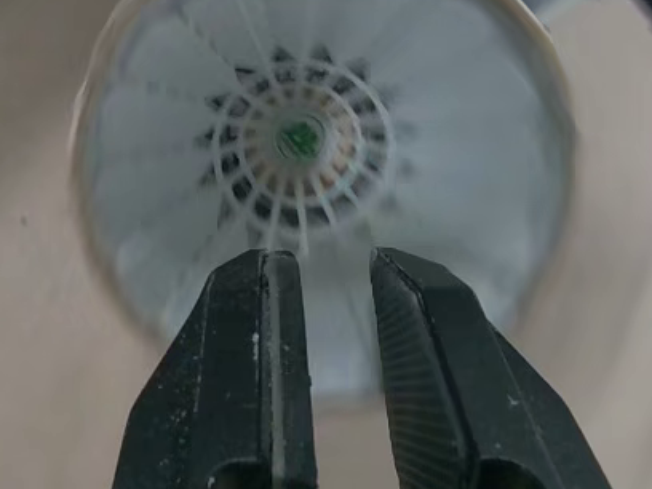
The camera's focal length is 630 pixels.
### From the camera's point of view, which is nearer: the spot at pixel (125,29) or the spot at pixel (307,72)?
the spot at pixel (125,29)

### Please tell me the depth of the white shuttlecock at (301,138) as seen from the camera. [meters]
0.128 m

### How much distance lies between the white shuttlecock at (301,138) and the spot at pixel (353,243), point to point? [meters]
0.024 m

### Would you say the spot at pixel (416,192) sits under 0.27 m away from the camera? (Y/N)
Y

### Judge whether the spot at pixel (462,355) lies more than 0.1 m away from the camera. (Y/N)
N

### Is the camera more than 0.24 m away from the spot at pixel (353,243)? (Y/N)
N

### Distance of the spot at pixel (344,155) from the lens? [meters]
0.128 m

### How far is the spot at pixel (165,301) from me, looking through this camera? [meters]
0.109 m

